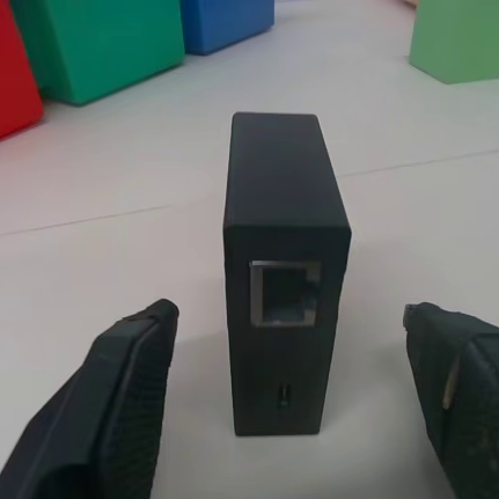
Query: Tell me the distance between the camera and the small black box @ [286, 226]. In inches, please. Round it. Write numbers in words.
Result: Three inches.
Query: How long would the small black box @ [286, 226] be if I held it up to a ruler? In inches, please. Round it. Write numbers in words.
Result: Three inches.
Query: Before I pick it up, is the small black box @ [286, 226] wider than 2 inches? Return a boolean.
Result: False
